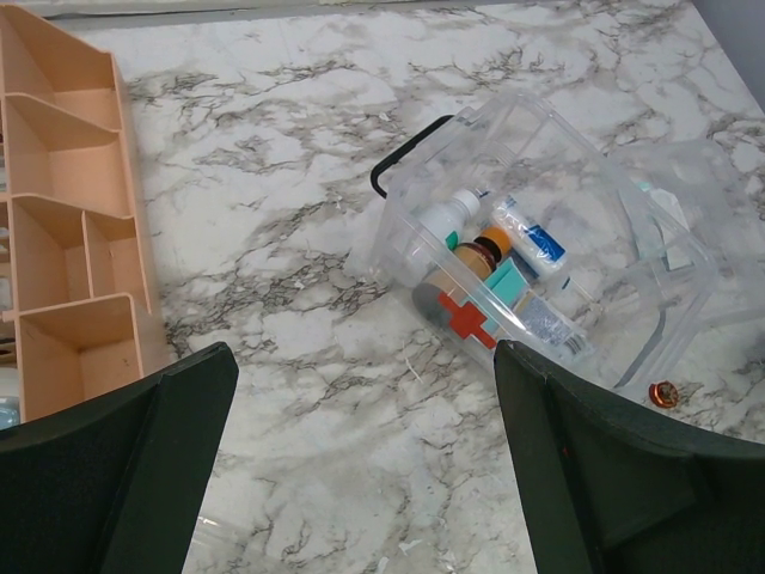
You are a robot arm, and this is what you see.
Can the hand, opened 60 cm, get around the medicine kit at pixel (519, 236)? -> Yes
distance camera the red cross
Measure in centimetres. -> 35 cm
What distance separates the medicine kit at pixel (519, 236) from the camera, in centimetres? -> 43 cm
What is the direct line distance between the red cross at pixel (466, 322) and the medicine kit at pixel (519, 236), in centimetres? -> 12 cm
